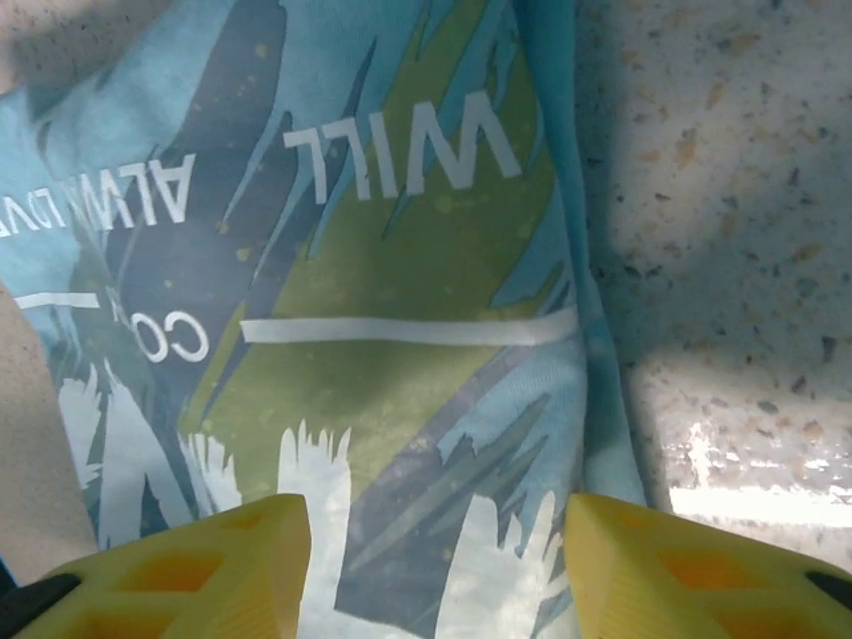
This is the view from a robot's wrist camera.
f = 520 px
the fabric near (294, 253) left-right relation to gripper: Left.
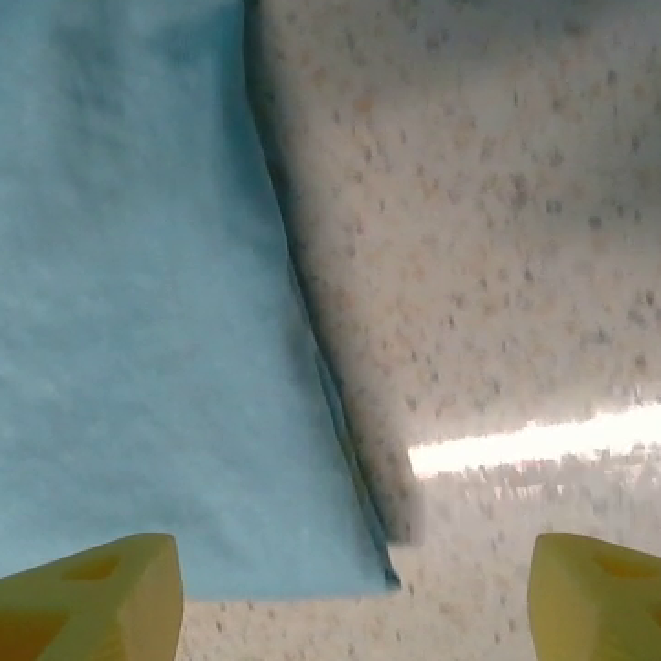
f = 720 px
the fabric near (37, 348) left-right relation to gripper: Left.
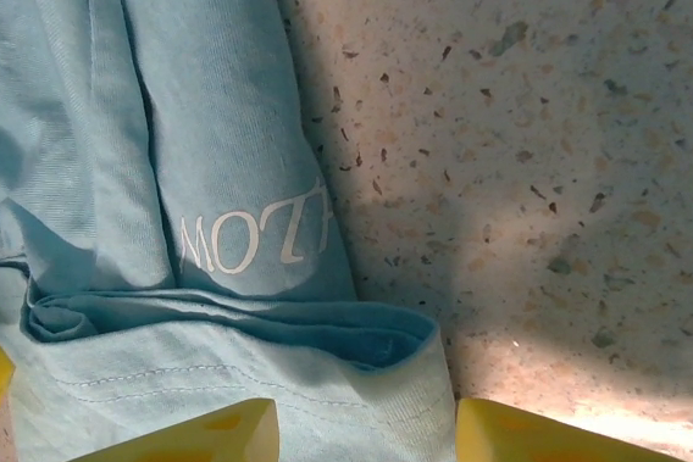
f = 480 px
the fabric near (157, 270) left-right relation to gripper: Left.
